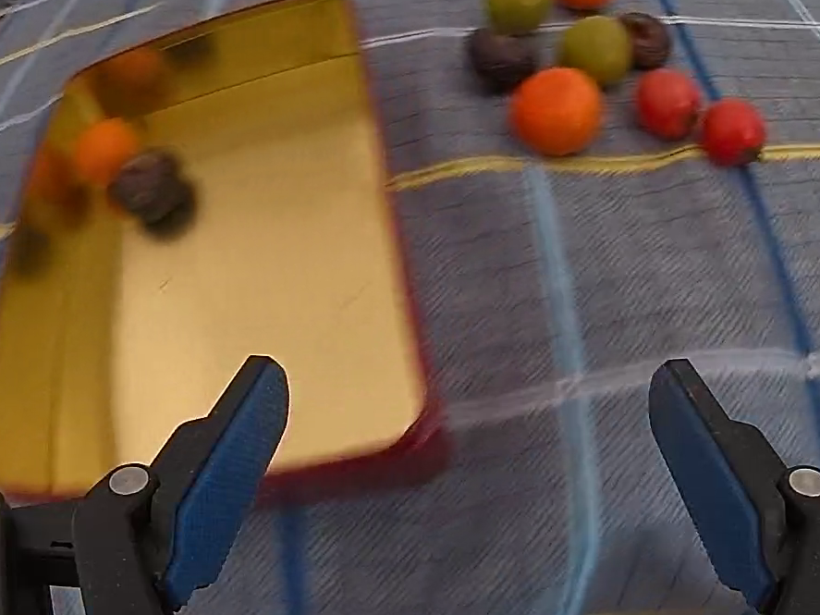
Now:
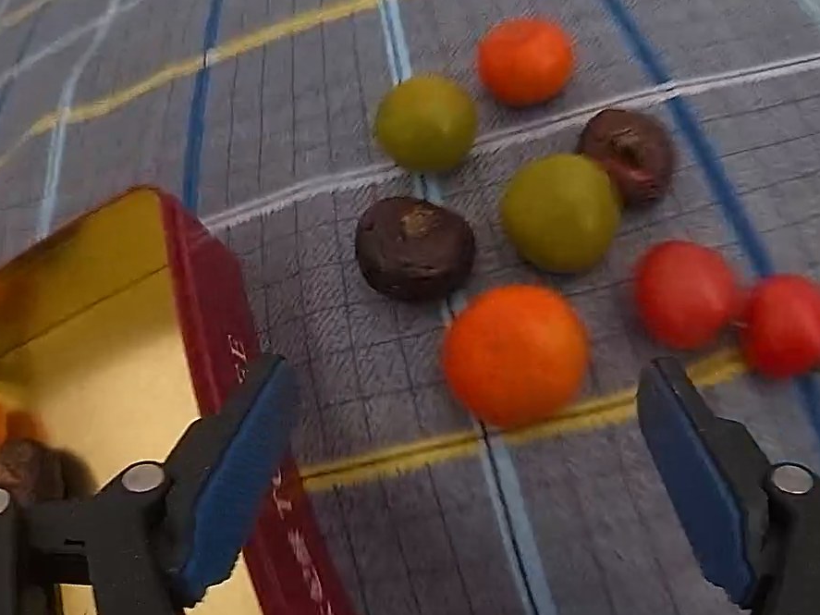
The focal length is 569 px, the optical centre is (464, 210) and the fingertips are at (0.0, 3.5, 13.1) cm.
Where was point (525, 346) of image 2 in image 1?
[566, 91]
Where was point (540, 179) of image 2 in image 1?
[584, 29]
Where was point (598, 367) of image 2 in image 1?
[607, 141]
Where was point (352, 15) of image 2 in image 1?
out of view
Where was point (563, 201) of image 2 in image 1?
[597, 42]
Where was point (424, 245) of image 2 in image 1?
[507, 50]
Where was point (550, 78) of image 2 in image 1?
out of view
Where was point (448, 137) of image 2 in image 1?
[529, 8]
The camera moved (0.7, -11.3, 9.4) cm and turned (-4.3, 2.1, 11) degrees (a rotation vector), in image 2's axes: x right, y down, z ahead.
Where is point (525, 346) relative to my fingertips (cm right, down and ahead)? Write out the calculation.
Match in image 1: (566, 91)
Lens distortion: small
Corrected for the turn = (566, 91) rotated by (4.3, -2.1, -11) degrees = (518, 31)
Disparity in y = 31 - 346 = -315 px
Pixels from centre = 31 - 210 = -179 px
Depth = (focal length * move down - pixels from centre * move ahead) / disparity = (569 * (-11.3) - (-179) * 9.4) / (-315) = (-6429.7 - (-1682.6)) / (-315) = -4747.1 / (-315) = 15.1 cm
Right of the camera = (x - centre x) * depth / focal length = (525 - 464) * 15.1 / 569 = 1.6 cm
Down from the camera = (y - centre y) * depth / focal length = (346 - 210) * 15.1 / 569 = 3.6 cm
Offset = (right, down, depth) - fingertips = (1.6, 3.6, 15.1) - (0.0, 3.5, 13.1) = (1.6, 0.1, 2.0) cm
Between the fingers? no
